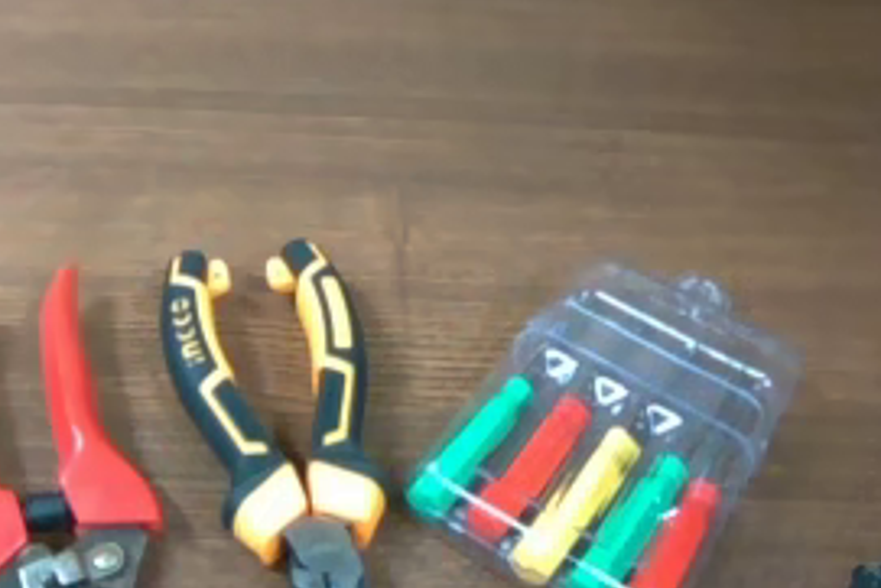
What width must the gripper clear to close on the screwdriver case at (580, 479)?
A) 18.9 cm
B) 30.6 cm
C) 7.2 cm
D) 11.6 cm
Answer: C)
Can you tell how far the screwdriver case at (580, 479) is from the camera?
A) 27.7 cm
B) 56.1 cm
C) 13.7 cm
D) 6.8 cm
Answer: A)
